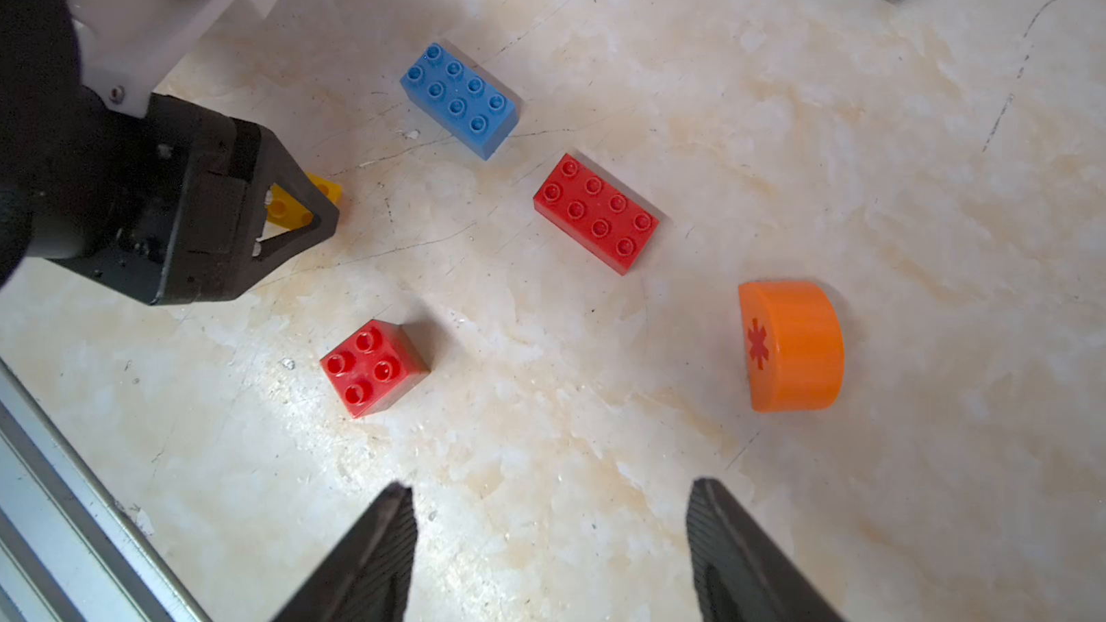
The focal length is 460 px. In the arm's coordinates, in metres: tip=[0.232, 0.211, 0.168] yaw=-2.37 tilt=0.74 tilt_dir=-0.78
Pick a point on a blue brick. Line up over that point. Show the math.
Blue brick: at (466, 104)
Spot straight below the gripper: (552, 446)
Error right in the image ≈ -0.050 m
Error up in the image ≈ 0.177 m
Image right, in the arm's axes = (cos(yaw), sin(yaw)) = (cos(-2.37), sin(-2.37)) = (-0.717, -0.697)
Image up, in the arm's axes = (-sin(yaw), cos(yaw)) = (0.697, -0.717)
Move = error right × image right + error up × image up = -0.050 × (-0.717, -0.697) + 0.177 × (0.697, -0.717) = (0.159, -0.092) m
Target = tip + move = (0.232, 0.211) + (0.159, -0.092) = (0.391, 0.119) m
Distance to move = √(0.159² + (-0.092)²) = 0.184 m
Lined up to begin with (within 0.02 m)? 0.184 ≥ 0.02, so no
